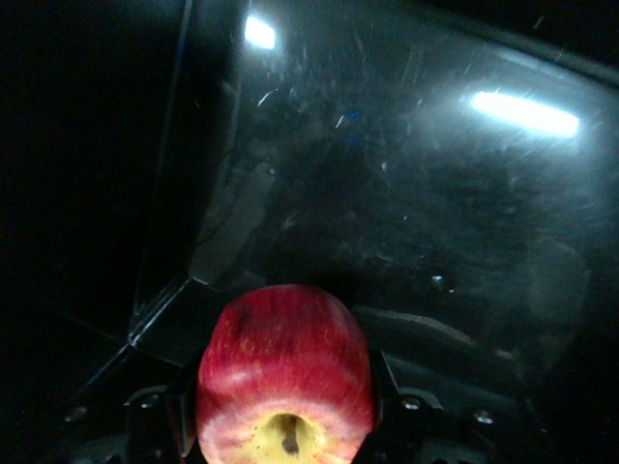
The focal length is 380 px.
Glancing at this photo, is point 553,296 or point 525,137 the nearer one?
point 525,137

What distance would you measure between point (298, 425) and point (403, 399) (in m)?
0.042

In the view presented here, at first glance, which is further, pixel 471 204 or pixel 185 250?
pixel 185 250

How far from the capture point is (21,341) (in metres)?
0.137

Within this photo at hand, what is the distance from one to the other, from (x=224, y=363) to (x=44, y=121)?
9.1 cm

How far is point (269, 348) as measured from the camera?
11.8cm

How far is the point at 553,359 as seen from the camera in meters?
0.191

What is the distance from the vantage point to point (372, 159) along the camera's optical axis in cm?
16.9

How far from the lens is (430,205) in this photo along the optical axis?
172 millimetres

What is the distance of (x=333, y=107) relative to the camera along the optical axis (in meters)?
0.163

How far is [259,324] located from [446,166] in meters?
0.105

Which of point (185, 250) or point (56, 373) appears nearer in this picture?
point (56, 373)

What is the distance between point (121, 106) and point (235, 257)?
0.290ft

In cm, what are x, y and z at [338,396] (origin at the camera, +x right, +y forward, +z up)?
(0.8, 11.5, -5.0)

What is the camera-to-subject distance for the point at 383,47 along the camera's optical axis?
0.499ft

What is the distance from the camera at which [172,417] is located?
10.9 centimetres

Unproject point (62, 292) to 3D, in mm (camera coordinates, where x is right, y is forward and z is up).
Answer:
(-100, 149, -23)

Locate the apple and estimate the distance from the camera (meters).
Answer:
(284, 372), 0.113 meters
